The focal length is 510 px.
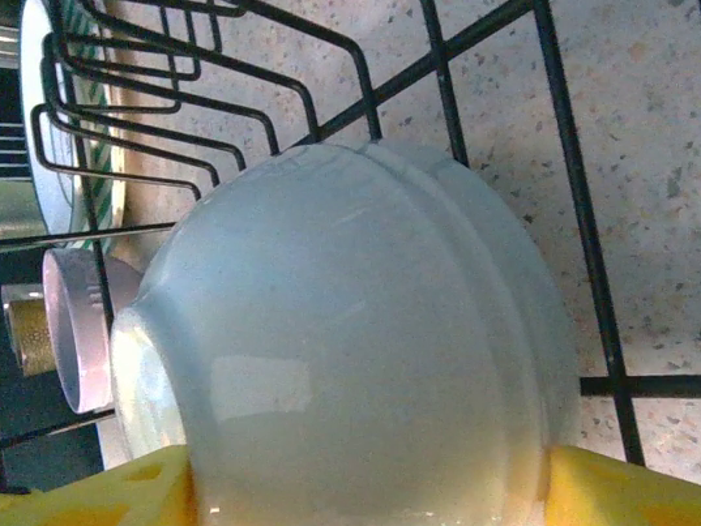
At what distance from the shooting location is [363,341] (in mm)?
78

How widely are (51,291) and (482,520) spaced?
1.284 ft

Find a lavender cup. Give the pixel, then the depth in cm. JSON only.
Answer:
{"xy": [75, 323], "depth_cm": 31.4}

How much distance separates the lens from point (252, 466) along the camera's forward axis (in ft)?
0.252

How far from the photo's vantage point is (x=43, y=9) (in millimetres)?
410

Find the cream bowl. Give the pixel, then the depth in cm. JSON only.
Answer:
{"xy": [355, 385], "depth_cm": 7.7}

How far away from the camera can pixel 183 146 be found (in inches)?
12.06

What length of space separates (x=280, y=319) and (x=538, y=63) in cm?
9.1

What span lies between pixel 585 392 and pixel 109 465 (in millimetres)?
656

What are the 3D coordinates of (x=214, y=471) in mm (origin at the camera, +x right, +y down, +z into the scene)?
(-21, 32, 78)

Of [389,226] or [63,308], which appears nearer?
[389,226]

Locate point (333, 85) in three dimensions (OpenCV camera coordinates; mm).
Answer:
(-6, -64, 188)

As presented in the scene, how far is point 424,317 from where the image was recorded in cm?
8.0

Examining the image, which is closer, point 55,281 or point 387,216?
point 387,216

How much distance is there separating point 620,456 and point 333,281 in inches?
3.43

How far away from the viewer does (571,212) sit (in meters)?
0.120

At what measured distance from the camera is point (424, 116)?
154mm

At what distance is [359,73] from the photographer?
0.547ft

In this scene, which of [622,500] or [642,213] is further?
[642,213]
